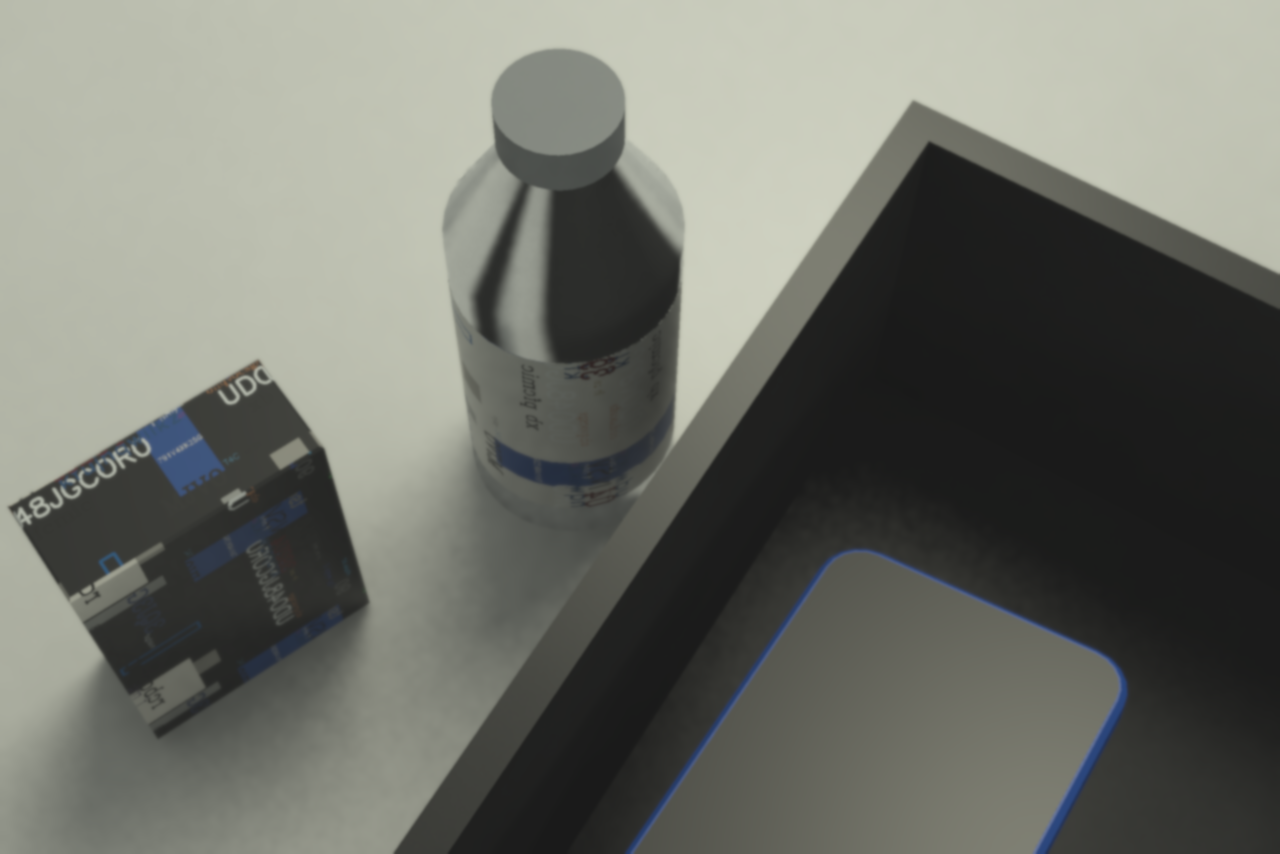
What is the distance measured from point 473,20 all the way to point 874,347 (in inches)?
7.61

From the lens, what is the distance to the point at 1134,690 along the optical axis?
0.515 m

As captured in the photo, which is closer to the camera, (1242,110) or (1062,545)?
(1062,545)

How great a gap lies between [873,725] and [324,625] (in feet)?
0.571

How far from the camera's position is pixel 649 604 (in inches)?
16.97

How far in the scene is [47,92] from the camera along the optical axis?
0.615 m

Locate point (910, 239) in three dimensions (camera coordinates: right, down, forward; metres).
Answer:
(0.072, -0.050, 0.496)

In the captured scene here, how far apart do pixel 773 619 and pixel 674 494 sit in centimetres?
12.3

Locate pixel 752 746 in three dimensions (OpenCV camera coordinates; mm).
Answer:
(25, 71, 417)

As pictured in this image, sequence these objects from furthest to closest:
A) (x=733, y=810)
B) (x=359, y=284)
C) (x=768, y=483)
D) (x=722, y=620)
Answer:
(x=359, y=284)
(x=722, y=620)
(x=768, y=483)
(x=733, y=810)

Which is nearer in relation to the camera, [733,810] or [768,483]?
[733,810]

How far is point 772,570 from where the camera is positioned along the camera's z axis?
53.2 cm

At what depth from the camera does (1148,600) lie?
52.8 cm

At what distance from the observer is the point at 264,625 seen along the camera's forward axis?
49.7 centimetres

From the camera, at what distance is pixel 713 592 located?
49.8cm

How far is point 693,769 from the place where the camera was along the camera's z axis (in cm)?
41.4

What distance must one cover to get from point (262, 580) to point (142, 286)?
14.4cm
